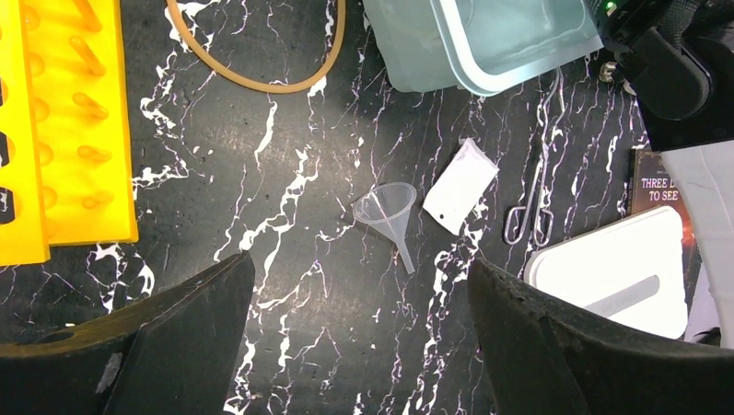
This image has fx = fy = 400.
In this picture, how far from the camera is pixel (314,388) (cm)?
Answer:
About 40.5 cm.
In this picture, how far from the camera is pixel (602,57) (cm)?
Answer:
About 53.5 cm.
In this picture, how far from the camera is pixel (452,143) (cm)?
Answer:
About 44.9 cm.
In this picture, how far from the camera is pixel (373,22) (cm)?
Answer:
About 38.3 cm.
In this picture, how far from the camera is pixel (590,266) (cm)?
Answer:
About 53.6 cm.
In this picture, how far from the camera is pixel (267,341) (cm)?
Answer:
About 38.1 cm.
